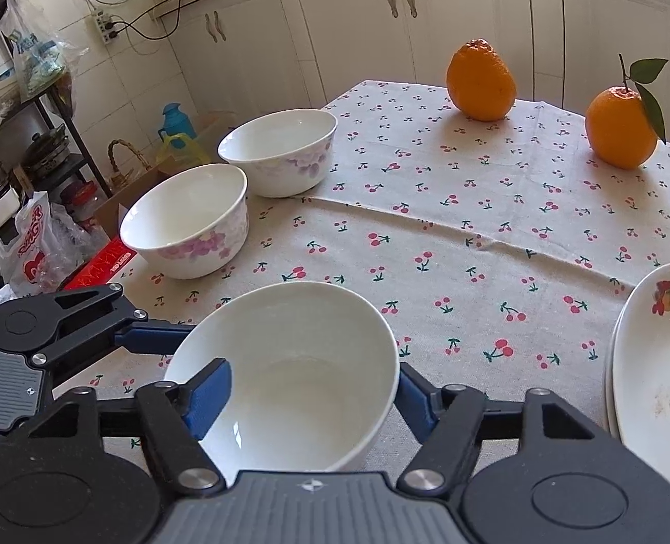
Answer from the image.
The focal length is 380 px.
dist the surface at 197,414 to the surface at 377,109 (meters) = 0.45
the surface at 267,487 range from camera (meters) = 0.05
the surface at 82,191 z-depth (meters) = 1.23
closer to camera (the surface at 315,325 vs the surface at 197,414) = surface at 197,414
